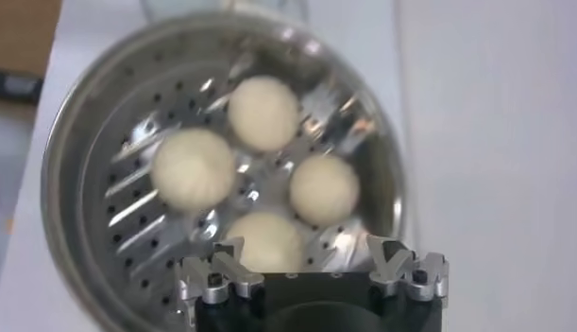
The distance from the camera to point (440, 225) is 20 inches.
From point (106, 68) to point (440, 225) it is 20 inches.
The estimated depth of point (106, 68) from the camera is 9 inches.
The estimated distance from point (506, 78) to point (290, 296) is 18 inches.
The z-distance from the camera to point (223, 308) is 5 inches.
